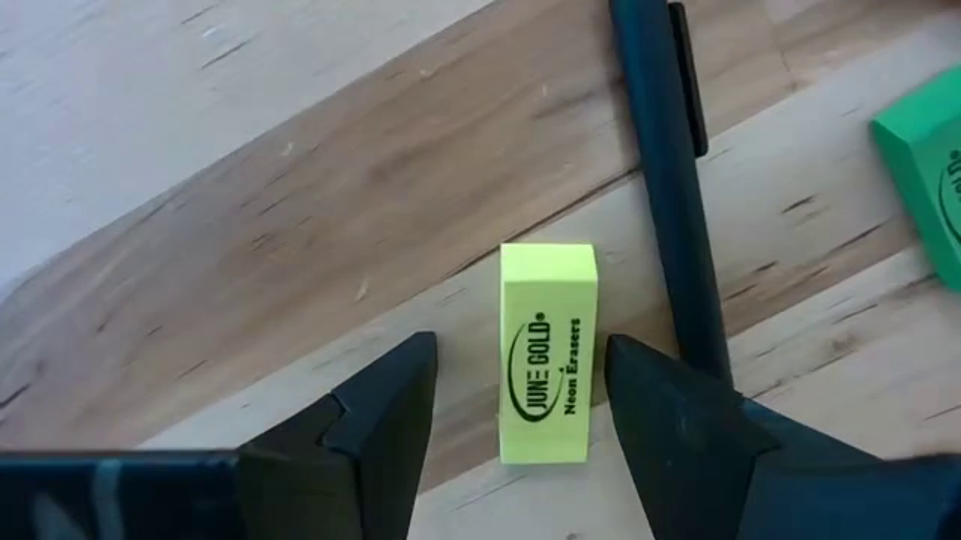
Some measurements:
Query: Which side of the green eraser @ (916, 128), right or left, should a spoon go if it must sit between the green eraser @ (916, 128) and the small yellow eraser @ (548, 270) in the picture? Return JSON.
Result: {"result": "left"}
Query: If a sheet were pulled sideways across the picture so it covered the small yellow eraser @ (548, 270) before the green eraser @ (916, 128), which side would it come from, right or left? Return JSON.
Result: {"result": "left"}
